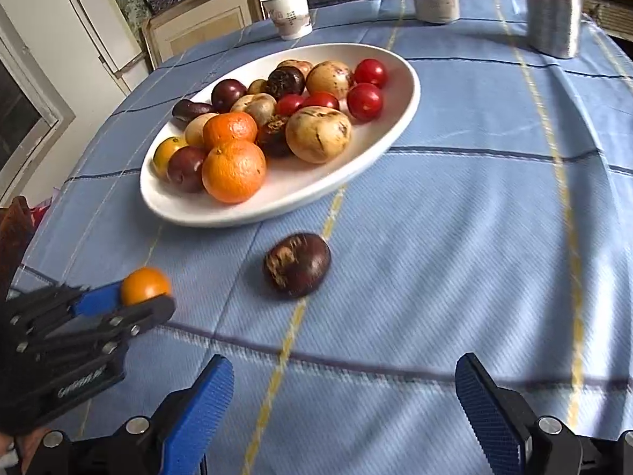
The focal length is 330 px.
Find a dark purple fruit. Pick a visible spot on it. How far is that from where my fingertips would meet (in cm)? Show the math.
Where the fingertips would meet: at (348, 361), depth ≈ 12.9 cm
Dark purple fruit: at (297, 261), depth ≈ 18.1 cm
Forward = object depth - fingertip depth = 18.1 - 12.9 = 5.2 cm
Right of the fingertips ≈ -2.8 cm
Down from the fingertips ≈ -4.1 cm
Total distance = √(forward² + right² + down²) = √(5.2² + (-2.8)² + (-4.1)²) = 7.2 cm
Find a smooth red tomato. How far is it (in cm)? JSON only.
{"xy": [363, 99], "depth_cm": 23.1}
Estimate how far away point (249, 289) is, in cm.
20.6
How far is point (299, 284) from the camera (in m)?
0.180
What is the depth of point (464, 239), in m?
0.188
